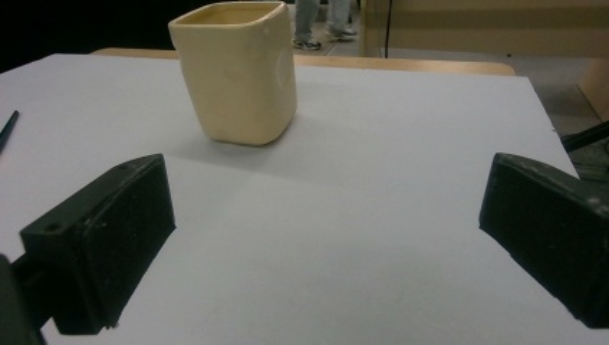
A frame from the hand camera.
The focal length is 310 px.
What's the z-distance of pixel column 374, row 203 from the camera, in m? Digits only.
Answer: 0.229
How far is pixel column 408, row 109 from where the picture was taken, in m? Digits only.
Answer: 0.331
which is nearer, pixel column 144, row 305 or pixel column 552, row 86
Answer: pixel column 144, row 305
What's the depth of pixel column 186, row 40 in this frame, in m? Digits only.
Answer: 0.246
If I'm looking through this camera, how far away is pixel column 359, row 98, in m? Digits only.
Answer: 0.362
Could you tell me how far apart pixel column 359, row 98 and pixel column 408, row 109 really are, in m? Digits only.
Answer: 0.059
